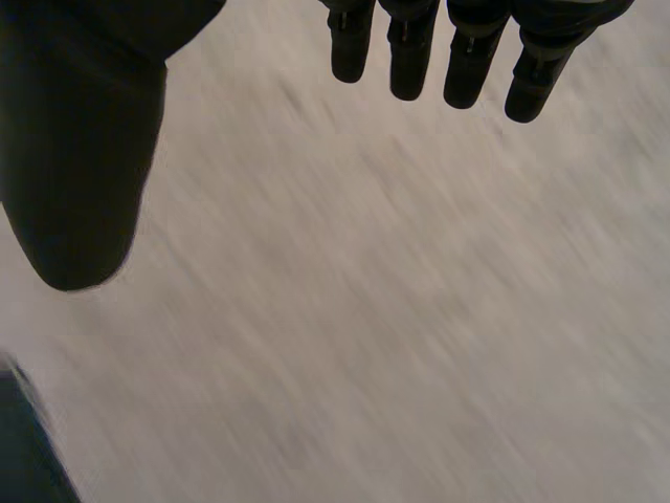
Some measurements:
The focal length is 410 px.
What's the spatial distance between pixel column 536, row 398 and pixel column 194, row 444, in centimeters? ~52.8cm
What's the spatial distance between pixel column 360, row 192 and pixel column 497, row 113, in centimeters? ~26.6cm
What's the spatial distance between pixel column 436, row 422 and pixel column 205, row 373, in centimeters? ~35.1cm
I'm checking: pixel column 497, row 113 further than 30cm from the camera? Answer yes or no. Yes.
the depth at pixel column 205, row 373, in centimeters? Roughly 57.0cm from the viewpoint.
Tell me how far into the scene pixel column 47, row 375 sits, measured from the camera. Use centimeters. That's 53.4cm.
